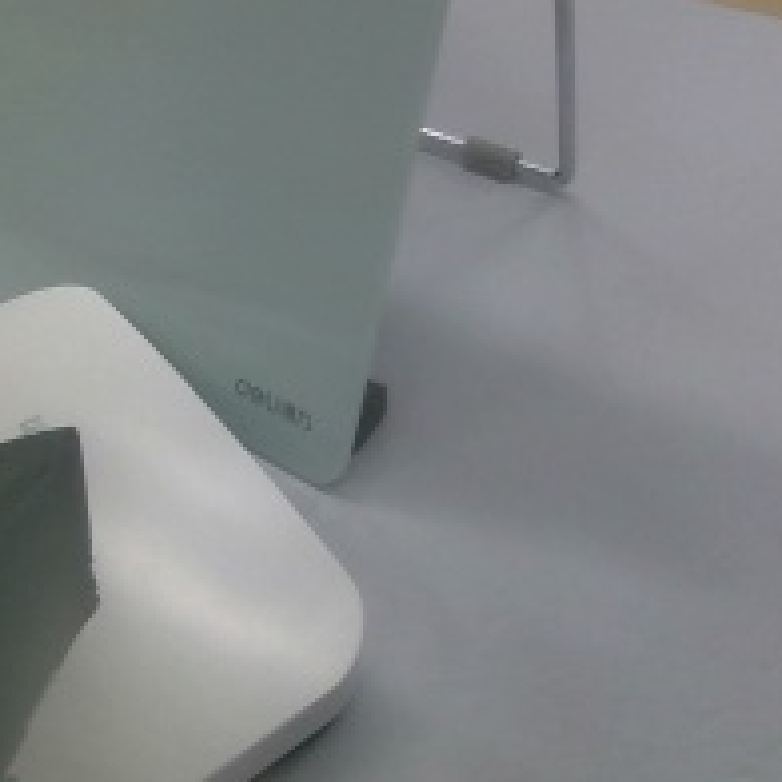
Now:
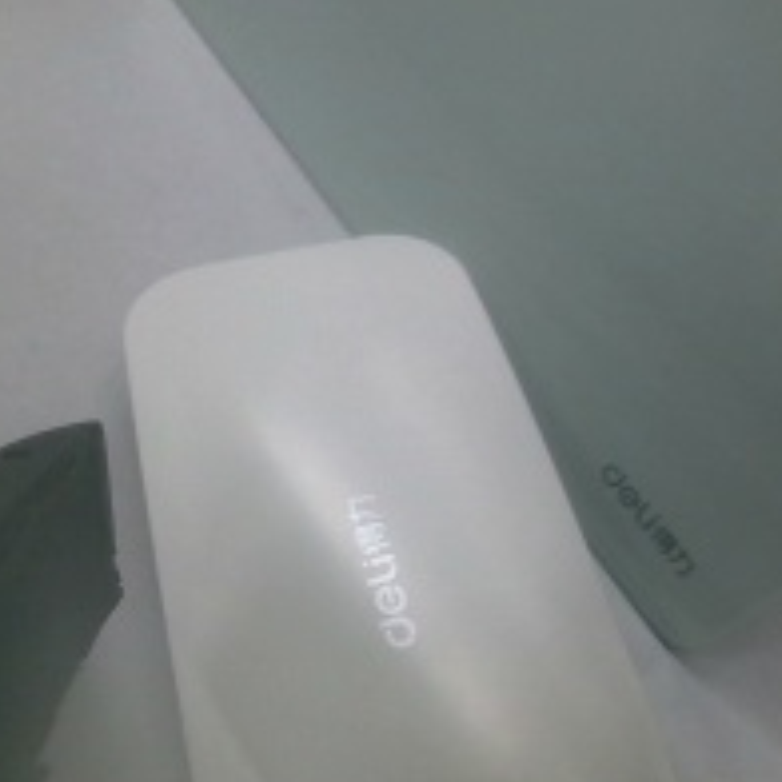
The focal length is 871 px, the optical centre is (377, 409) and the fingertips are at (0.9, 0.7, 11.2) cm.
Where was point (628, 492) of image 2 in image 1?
[256, 393]
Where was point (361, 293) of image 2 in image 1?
[19, 328]
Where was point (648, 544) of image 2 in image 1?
[280, 420]
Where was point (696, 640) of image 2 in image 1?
[336, 473]
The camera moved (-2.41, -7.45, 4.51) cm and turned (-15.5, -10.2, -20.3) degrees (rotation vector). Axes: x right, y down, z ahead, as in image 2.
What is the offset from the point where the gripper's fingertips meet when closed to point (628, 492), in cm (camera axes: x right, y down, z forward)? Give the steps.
Same point in image 1: (256, 393)
Lens distortion: small
With the camera's turn undone = (256, 393) rotated by (15.5, 10.2, 20.3) degrees = (464, 140)
Shift in y = 140 - 492 = -352 px
Pixels from centre = 140 - 409 = -269 px
Depth = (focal length * move down - pixels from centre * move ahead) / shift = (871 * (-7.45) - (-269) * 4.51) / (-352) = (-6488.95 - (-1213.19)) / (-352) = -5275.76 / (-352) = 15.0 cm
Right of the camera = (x - centre x) * depth / focal length = (628 - 377) * 15.0 / 871 = 4.3 cm
Down from the camera = (y - centre y) * depth / focal length = (492 - 409) * 15.0 / 871 = 1.4 cm
From the fingertips = (right, down, depth) - fingertips = (4.3, 1.4, 15.0) - (0.9, 0.7, 11.2) = (3.4, 0.7, 3.8) cm
If I closed now, would that point be between the fingertips? no
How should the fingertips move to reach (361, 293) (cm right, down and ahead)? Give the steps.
Same point in image 1: (19, 328)
Lens distortion: small
With the camera's turn undone = (19, 328) rotated by (15.5, 10.2, 20.3) degrees = (259, -6)
Shift in y = -6 - 293 = -299 px
Pixels from centre = -6 - 409 = -415 px
Depth = (focal length * move down - pixels from centre * move ahead) / shift = (871 * (-7.45) - (-415) * 4.51) / (-299) = (-6488.95 - (-1871.65)) / (-299) = -4617.3 / (-299) = 15.4 cm
Right of the camera = (x - centre x) * depth / focal length = (361 - 377) * 15.4 / 871 = -0.3 cm
Down from the camera = (y - centre y) * depth / focal length = (293 - 409) * 15.4 / 871 = -2.1 cm
From the fingertips = (right, down, depth) - fingertips = (-0.3, -2.1, 15.4) - (0.9, 0.7, 11.2) = (-1.2, -2.8, 4.2) cm
If I closed now, would that point be between the fingertips? no
